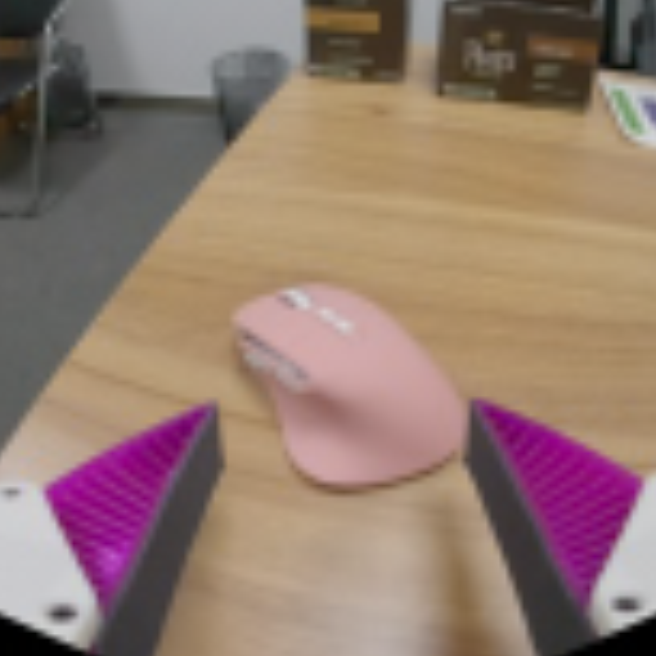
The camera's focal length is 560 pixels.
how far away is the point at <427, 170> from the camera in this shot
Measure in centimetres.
about 39.9 cm
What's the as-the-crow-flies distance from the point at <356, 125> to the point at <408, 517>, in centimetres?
about 33.2 cm
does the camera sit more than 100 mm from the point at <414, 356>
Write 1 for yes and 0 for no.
1
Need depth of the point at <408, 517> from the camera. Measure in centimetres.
about 22.9 cm
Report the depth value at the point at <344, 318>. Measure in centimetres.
about 25.5 cm
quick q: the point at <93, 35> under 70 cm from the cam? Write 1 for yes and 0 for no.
0
